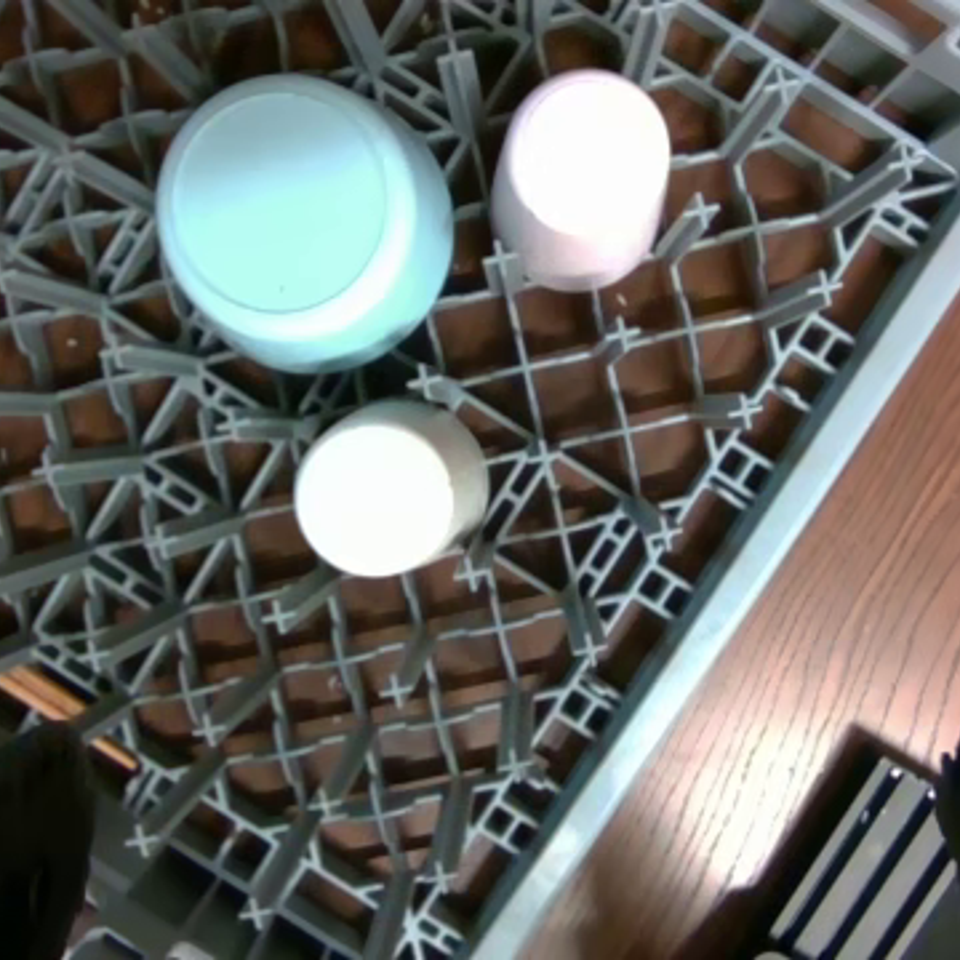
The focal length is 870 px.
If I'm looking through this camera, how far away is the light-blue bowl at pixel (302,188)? approx. 31.8 cm
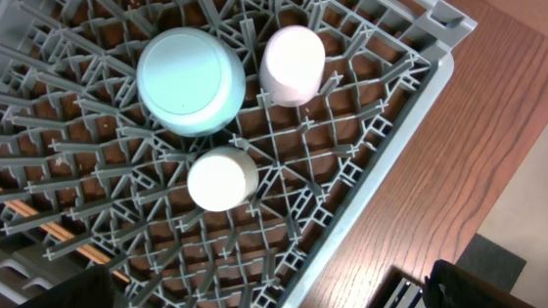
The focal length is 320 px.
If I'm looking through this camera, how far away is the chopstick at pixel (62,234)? approx. 41.3 cm
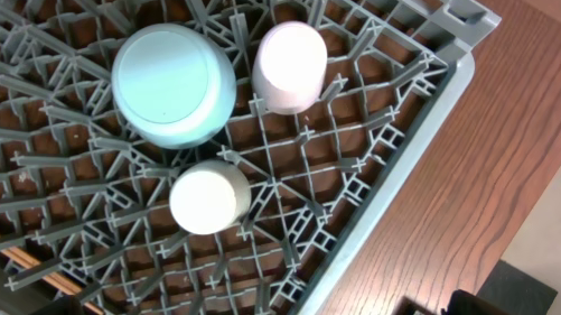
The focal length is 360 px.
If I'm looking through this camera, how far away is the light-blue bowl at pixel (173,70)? approx. 31.8 cm
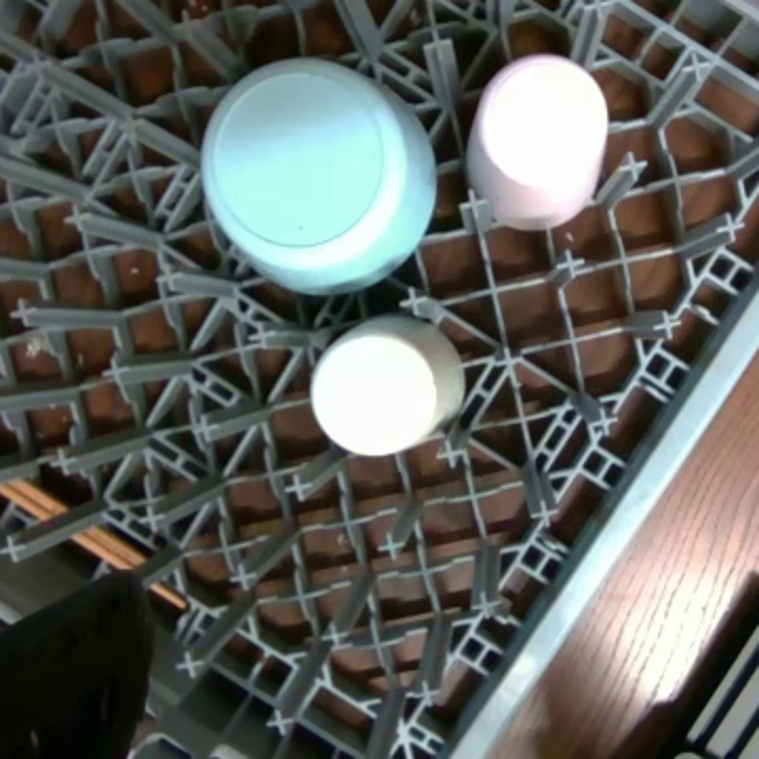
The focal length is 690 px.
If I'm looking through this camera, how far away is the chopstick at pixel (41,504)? approx. 41.3 cm
